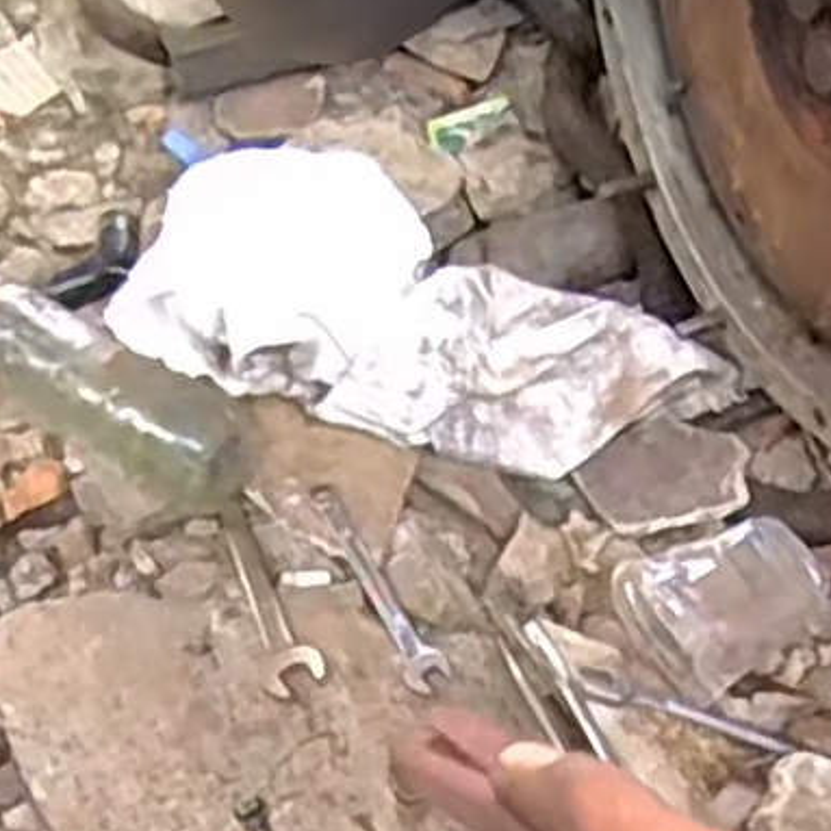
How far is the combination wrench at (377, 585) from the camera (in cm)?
72.2
